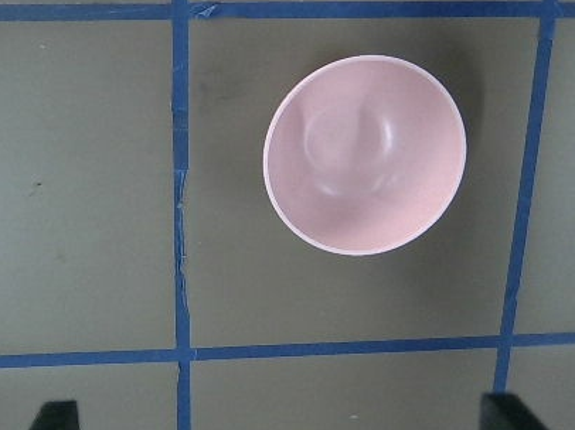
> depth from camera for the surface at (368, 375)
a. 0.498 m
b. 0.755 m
a
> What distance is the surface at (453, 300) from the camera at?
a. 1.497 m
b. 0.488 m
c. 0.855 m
b
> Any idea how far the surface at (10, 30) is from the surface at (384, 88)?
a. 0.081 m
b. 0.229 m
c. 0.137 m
b
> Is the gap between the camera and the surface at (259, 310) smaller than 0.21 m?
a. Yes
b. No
b
